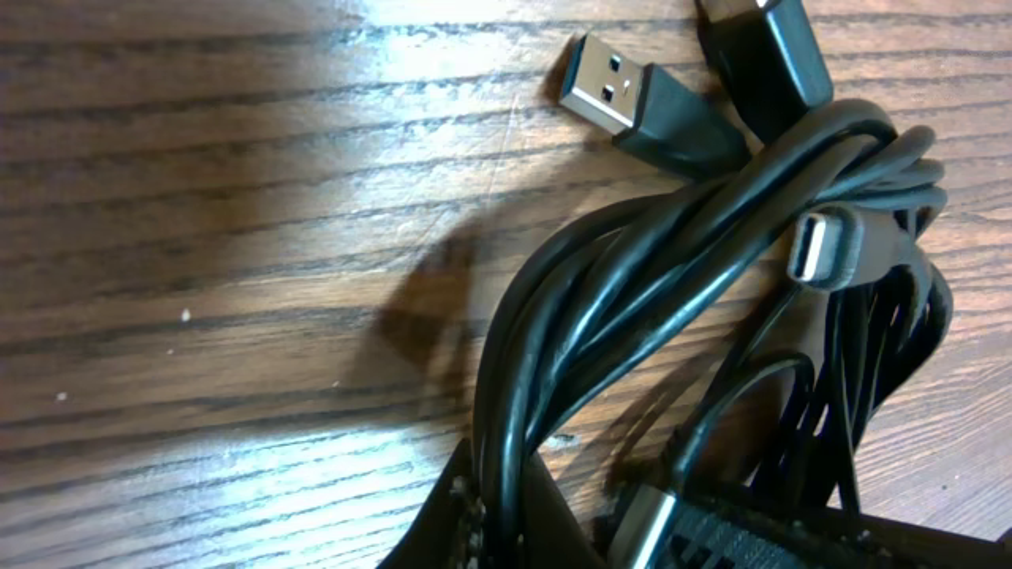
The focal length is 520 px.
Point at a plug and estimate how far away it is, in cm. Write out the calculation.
Location: (626, 95)
Edges: (626, 151), (677, 83)
Apparent size = √((677 − 626)² + (151 − 83)²) = 85 px
True size ≈ 1.5 cm
Depth = focal length × true size ÷ apparent size = 520 × 1.5 ÷ 85 = 9.2 cm
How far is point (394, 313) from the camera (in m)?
0.091
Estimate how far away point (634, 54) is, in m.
0.092
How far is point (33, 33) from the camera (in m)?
0.058
